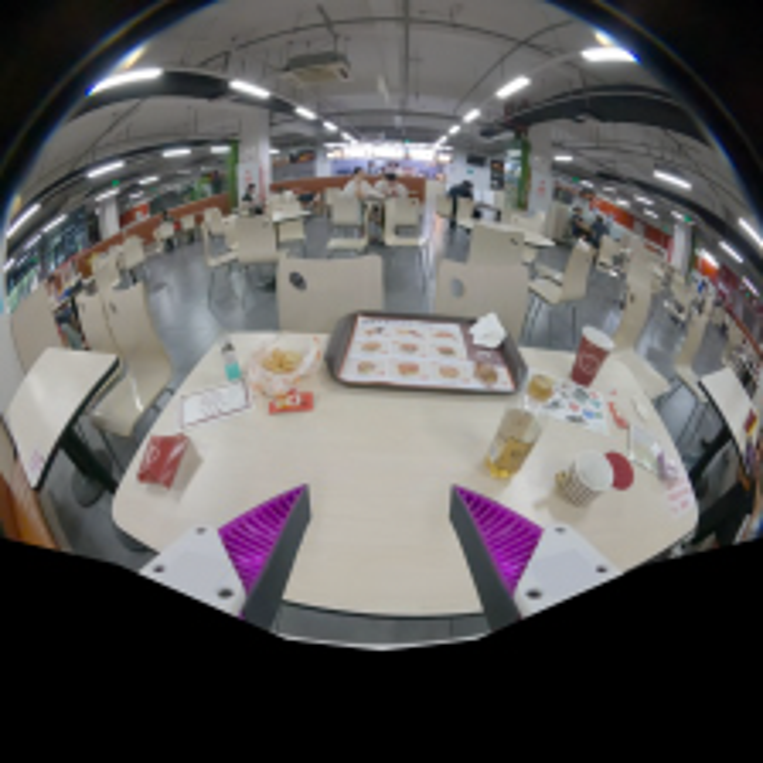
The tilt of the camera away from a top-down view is 49°.
